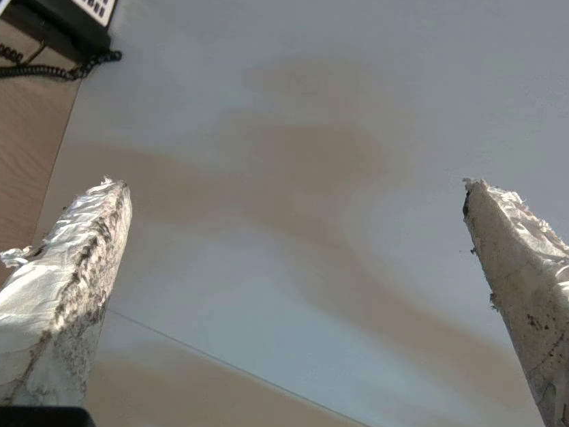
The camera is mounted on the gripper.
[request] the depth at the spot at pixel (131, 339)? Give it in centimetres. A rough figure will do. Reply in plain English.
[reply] About 60 centimeters.
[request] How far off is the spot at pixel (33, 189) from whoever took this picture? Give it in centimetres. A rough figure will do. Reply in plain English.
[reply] Depth: 71 centimeters.
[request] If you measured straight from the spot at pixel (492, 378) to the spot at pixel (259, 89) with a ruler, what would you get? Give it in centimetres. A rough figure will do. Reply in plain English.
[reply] Close to 43 centimeters.
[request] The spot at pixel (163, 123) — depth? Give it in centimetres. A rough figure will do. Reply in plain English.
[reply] Approximately 64 centimeters.
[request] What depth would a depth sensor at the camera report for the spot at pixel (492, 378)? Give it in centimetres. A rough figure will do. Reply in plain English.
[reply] Around 43 centimeters.
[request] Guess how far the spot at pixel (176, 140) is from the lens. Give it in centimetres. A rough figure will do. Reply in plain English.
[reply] Its depth is about 62 centimeters.
